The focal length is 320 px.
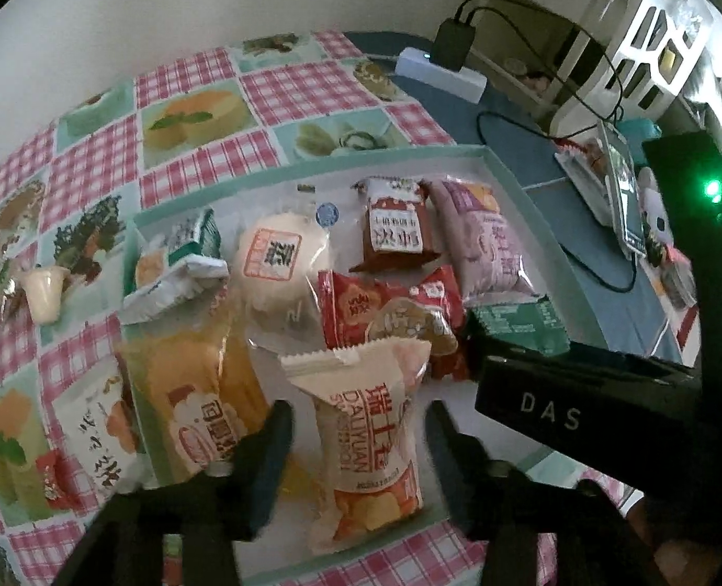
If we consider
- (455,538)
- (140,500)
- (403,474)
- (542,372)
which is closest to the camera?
(140,500)

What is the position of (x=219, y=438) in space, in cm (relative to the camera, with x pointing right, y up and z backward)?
(-5.7, -5.7, -11.0)

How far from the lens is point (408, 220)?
20.1cm

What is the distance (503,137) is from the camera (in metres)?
0.319

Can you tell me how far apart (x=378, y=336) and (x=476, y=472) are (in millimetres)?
91

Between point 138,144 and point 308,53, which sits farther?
point 308,53

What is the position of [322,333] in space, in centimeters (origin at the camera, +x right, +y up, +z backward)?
(-1.9, -2.0, -16.1)

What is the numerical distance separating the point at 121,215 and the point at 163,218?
0.067 meters

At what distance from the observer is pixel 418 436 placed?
16.9cm

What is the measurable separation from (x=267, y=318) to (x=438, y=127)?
0.892ft

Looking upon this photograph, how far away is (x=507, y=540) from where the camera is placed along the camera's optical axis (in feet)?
0.153

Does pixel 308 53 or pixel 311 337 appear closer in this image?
pixel 311 337

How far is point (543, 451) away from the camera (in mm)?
171

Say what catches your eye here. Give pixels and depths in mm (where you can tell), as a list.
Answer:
- beige Swiss roll pack (373, 438): 114 mm
- round white bun (280, 260): 155 mm
- green pack (514, 323): 168 mm
- white pack (96, 438): 124 mm
- small cream sweet (46, 291)

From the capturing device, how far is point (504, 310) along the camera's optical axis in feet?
0.567

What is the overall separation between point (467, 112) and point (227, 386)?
380 millimetres

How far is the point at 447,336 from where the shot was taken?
15.6 centimetres

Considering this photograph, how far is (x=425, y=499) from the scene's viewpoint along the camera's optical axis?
0.151 metres
